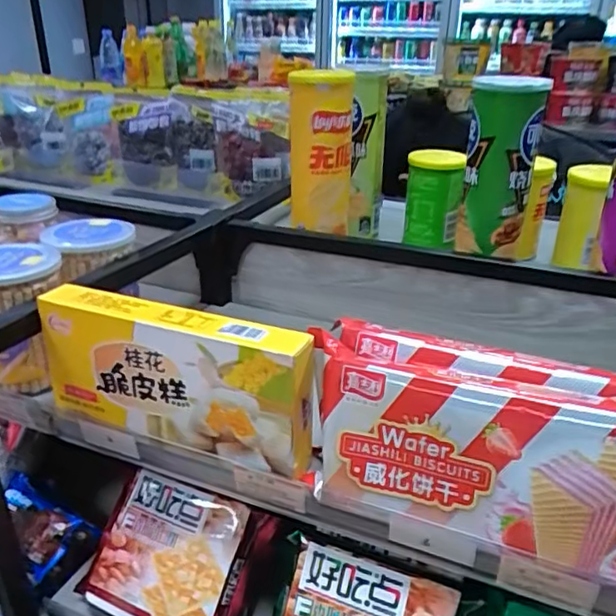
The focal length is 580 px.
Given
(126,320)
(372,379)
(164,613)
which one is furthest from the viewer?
(164,613)

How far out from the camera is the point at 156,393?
0.420 meters

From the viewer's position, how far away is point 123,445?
460mm

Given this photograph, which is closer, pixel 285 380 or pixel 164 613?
pixel 285 380

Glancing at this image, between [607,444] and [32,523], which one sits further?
[32,523]

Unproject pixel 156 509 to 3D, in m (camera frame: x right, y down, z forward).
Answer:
(-0.133, 0.177, 0.508)

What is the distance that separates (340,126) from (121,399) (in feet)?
1.106

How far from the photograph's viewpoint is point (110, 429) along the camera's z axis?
458 millimetres

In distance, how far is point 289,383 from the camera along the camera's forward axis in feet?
1.222

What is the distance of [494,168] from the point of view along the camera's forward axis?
552 millimetres

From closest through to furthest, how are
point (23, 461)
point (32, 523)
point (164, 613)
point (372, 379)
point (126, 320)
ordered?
1. point (372, 379)
2. point (126, 320)
3. point (164, 613)
4. point (32, 523)
5. point (23, 461)

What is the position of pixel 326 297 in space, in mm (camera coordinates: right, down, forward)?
(21, -12, 645)

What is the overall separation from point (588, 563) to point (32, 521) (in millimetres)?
486

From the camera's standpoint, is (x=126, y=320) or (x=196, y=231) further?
(x=196, y=231)

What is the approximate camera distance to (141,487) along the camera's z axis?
51.9cm

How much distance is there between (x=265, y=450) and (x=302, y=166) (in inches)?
12.56

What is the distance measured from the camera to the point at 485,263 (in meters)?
0.569

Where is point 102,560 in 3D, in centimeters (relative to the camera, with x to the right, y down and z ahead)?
(-17.9, 22.0, 50.4)

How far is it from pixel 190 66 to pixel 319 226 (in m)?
1.412

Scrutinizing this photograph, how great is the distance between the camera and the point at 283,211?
2.659ft

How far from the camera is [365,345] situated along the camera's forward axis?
0.404 metres

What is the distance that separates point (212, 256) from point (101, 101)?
1.301 ft

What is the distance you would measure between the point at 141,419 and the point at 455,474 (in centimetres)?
23.2
